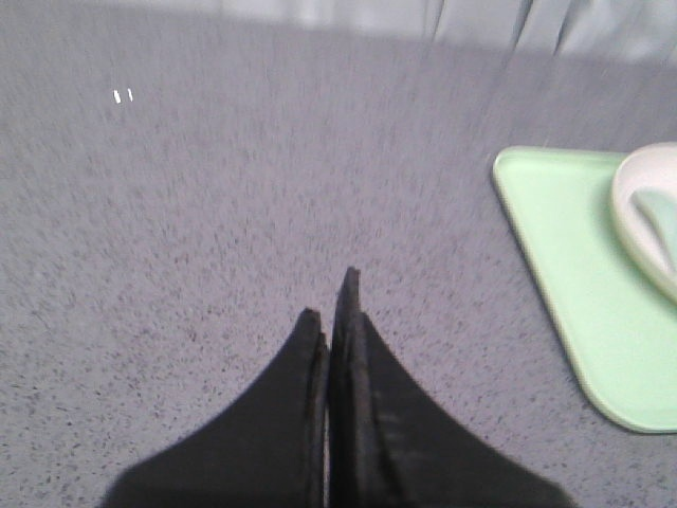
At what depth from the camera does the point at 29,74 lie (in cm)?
49.1

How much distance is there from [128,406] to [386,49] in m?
0.501

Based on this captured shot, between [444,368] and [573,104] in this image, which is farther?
[573,104]

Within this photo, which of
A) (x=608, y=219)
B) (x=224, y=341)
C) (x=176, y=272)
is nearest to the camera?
(x=224, y=341)

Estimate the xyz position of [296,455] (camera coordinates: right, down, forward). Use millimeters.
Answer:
(-5, 27, 63)

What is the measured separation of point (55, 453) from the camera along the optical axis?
26.3cm

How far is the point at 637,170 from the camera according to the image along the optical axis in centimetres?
47.6

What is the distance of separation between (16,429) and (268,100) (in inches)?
14.03

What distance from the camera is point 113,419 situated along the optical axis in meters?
0.279

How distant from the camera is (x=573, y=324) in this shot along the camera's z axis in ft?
1.205

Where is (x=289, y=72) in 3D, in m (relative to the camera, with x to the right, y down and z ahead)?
(-0.054, -0.172, 0.565)

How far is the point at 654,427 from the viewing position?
31.0cm

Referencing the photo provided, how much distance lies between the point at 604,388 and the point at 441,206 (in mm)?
182

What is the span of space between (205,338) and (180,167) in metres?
0.169

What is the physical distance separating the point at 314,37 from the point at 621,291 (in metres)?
0.438

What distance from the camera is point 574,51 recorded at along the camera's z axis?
27.32 inches

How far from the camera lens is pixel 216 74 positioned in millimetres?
540

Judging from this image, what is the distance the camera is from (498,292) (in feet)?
1.252

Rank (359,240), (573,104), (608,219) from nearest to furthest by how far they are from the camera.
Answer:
1. (359,240)
2. (608,219)
3. (573,104)

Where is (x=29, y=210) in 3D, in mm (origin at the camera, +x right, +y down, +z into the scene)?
(-222, -15, 375)

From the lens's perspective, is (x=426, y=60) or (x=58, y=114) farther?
(x=426, y=60)

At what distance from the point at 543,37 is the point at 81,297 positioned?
2.031 ft

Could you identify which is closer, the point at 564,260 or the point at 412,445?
the point at 412,445
